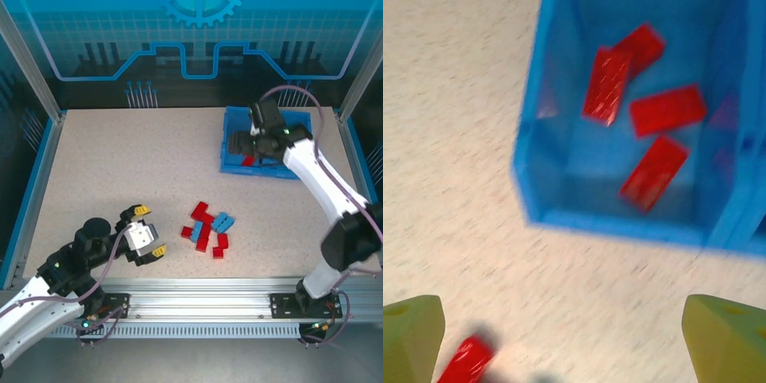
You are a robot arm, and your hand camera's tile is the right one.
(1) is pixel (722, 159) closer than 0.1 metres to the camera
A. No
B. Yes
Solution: A
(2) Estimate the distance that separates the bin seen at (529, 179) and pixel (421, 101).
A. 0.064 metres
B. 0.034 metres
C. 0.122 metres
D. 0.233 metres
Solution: D
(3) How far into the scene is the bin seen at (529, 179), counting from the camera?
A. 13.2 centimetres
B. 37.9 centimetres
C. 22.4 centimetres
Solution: C
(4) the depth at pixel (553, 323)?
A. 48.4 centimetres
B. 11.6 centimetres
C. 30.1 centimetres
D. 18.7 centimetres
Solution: C
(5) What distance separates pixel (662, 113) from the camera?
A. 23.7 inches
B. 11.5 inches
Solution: B
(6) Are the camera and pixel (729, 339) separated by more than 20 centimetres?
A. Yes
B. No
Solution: B
